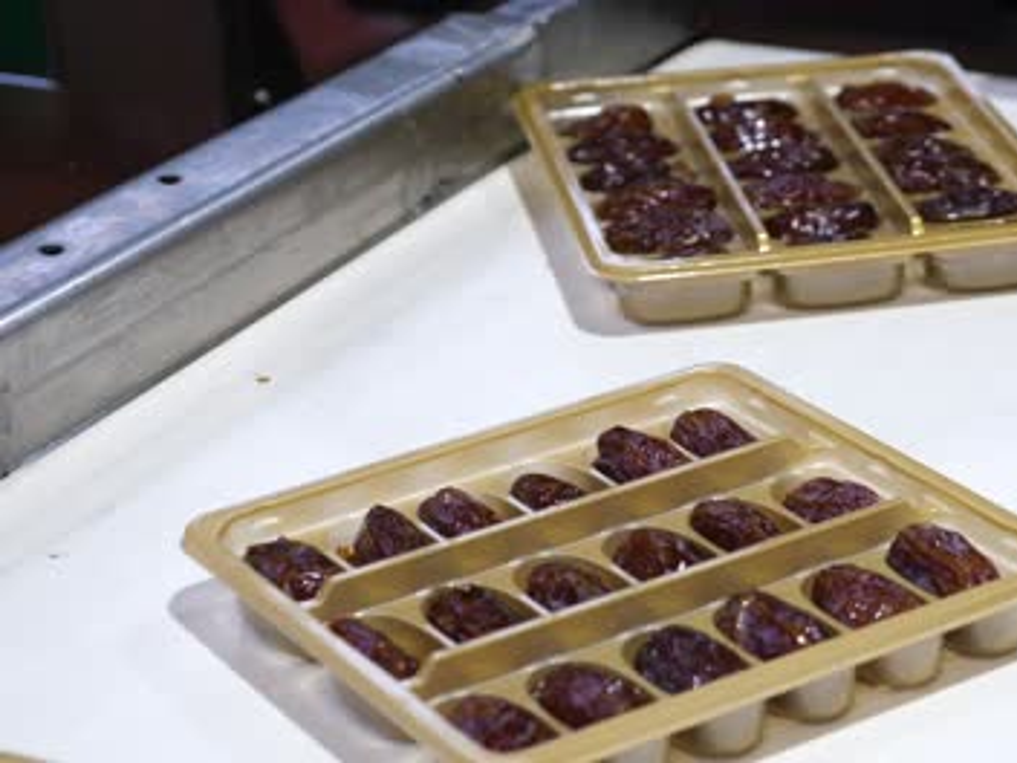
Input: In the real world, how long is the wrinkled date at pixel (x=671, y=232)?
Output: 4.4 centimeters
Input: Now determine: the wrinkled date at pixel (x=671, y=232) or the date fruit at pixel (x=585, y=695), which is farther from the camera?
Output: the wrinkled date
